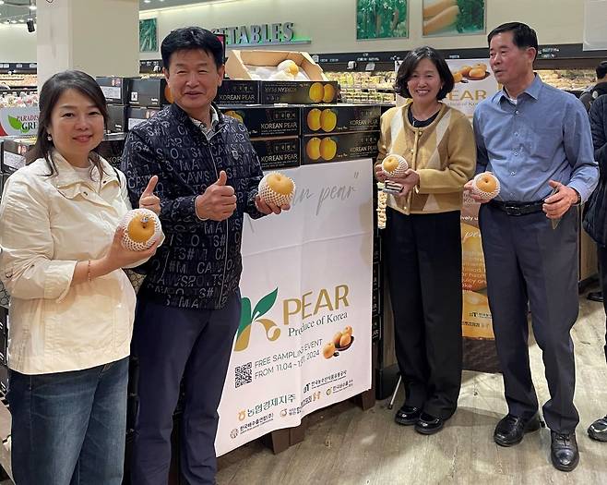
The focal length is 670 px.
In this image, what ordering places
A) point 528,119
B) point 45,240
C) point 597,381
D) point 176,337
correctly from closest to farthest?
point 45,240, point 176,337, point 528,119, point 597,381

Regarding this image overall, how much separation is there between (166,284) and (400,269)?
139 centimetres

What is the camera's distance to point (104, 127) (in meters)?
1.75

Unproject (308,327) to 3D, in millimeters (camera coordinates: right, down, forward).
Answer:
(23, 386, 3035)

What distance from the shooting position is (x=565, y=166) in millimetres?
2838

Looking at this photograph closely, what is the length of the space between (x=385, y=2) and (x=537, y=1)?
8.24 ft

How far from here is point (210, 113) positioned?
83.2 inches

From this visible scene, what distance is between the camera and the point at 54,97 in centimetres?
165

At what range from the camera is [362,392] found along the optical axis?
3377mm

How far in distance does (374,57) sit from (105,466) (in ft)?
33.1

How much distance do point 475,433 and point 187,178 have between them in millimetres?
1997

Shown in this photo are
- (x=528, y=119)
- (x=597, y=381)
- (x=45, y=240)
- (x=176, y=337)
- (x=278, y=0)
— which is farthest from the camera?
(x=278, y=0)

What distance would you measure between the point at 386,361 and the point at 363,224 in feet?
2.72

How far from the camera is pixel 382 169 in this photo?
9.31ft

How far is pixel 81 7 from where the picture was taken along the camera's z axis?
16.3 ft

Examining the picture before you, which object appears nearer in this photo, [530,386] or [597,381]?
[530,386]

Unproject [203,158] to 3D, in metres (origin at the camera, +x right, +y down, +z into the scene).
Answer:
(-0.31, -0.26, 2.05)

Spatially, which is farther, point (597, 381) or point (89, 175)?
point (597, 381)

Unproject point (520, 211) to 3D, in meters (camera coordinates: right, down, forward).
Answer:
(0.92, -0.13, 2.82)

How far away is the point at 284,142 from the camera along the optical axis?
9.08 feet

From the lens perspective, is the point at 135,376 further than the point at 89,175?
Yes

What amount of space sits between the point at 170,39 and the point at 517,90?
5.20 feet

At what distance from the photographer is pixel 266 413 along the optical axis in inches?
113
